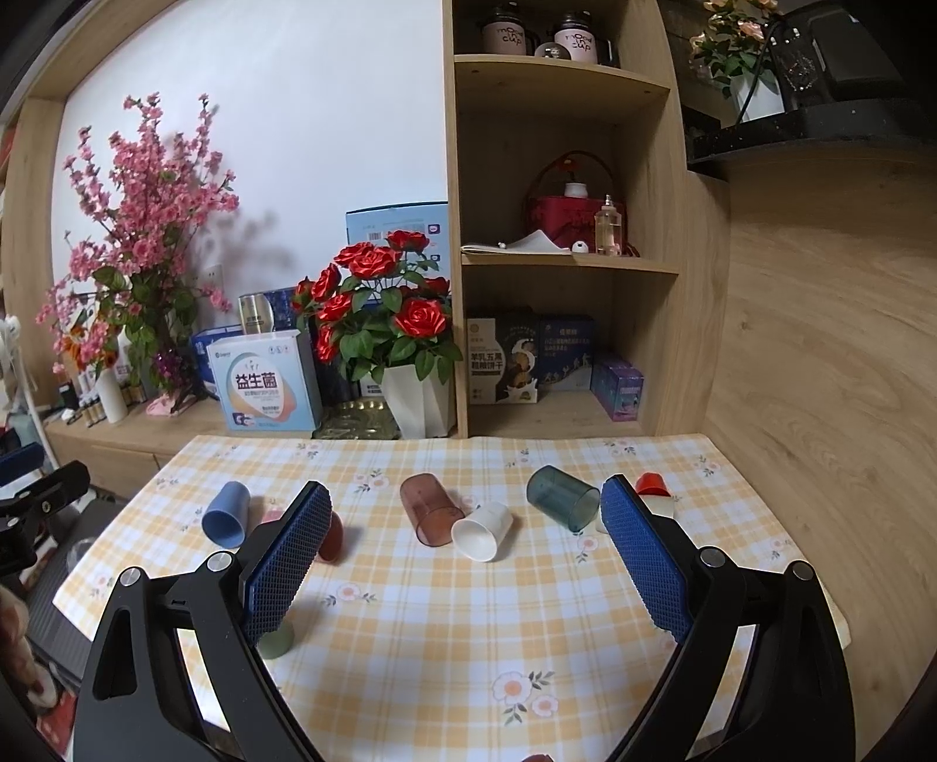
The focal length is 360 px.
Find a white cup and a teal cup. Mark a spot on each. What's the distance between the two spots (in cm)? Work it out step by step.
White cup: pixel (482, 531), depth ≈ 43.5 cm
Teal cup: pixel (563, 497), depth ≈ 47.1 cm
Difference in the image plane ≈ 11.7 cm
Depth difference = 47.1 − 43.5 = 3.6 cm
Total distance = √(difference in the image plane² + depth difference²) = √(11.7² + 3.6²) = 12.2 cm
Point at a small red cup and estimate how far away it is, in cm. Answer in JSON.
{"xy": [652, 484], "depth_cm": 47.8}
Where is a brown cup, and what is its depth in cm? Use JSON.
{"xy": [429, 510], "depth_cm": 44.0}
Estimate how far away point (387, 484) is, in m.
0.59
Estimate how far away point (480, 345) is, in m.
0.85
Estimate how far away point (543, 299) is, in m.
0.94
